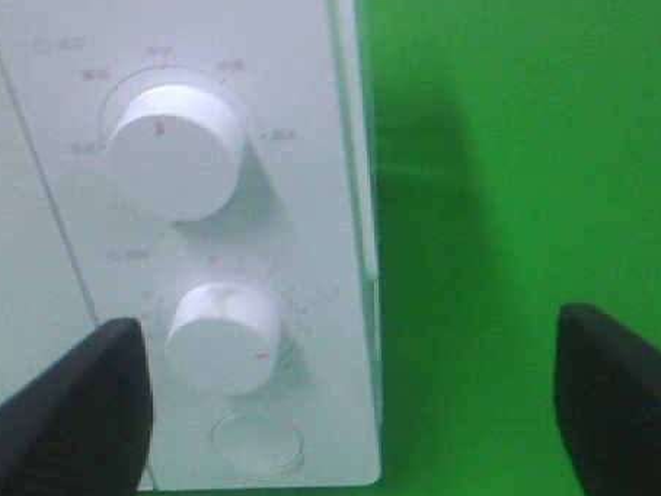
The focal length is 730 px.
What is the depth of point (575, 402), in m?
0.113
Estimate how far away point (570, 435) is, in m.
0.116
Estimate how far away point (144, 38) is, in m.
0.196
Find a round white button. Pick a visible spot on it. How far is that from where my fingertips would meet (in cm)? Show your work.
Where the fingertips would meet: at (340, 359), depth ≈ 12.0 cm
Round white button: at (175, 147), depth ≈ 19.6 cm
Forward = object depth - fingertip depth = 19.6 - 12.0 = 7.6 cm
Right of the fingertips ≈ -4.4 cm
Down from the fingertips ≈ -3.8 cm
Total distance = sqrt(forward^2 + right^2 + down^2) = sqrt(7.6^2 + (-4.4)^2 + (-3.8)^2) = 9.6 cm
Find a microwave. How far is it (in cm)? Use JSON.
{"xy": [121, 109], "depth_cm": 20.4}
